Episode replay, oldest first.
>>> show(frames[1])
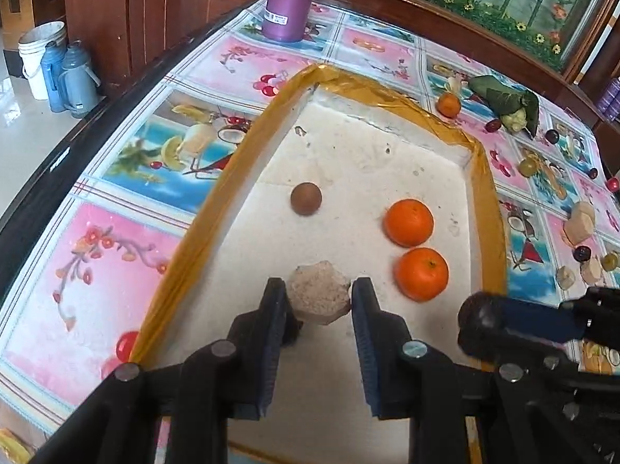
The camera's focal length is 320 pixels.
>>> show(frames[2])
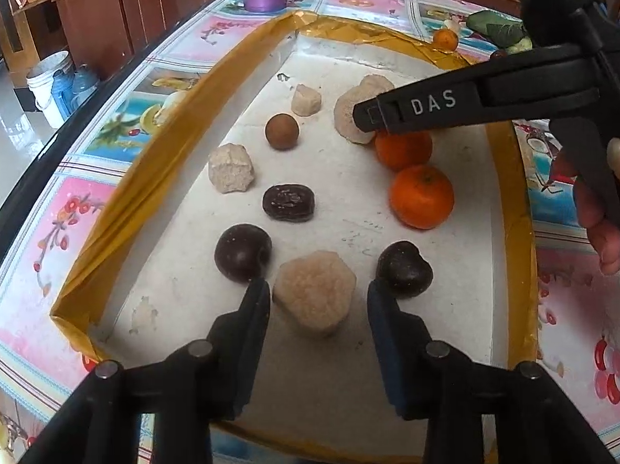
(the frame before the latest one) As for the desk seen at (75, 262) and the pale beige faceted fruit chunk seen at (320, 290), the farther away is the desk.
